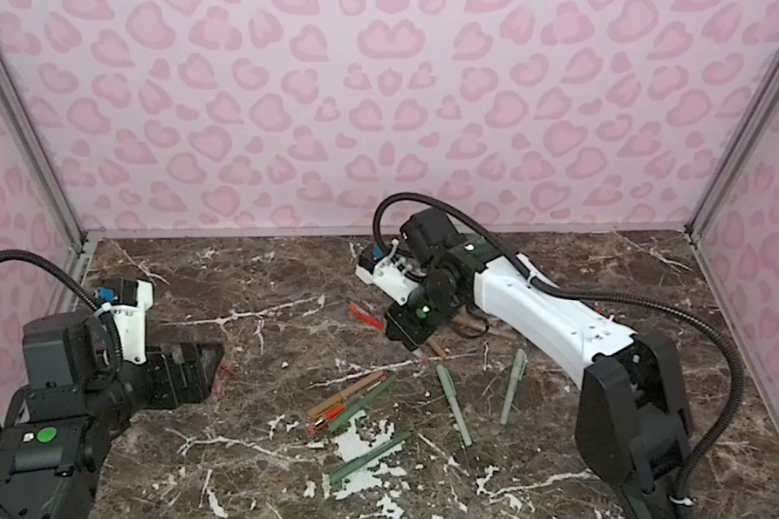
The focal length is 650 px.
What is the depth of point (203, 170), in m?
1.169
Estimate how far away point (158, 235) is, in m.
1.245
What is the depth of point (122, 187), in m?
1.190
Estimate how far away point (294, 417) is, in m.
0.987
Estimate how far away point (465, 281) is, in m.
0.737
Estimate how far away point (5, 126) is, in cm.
104.3
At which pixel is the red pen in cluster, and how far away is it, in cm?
(318, 425), 97.0 cm
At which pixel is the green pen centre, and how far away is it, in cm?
(445, 375), 102.2 cm
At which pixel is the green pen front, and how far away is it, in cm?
(403, 437), 96.0 cm
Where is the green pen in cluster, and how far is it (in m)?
(361, 402), 0.995 m
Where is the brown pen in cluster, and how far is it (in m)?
(379, 377), 1.026 m
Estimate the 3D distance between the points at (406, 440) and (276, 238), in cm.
47.4
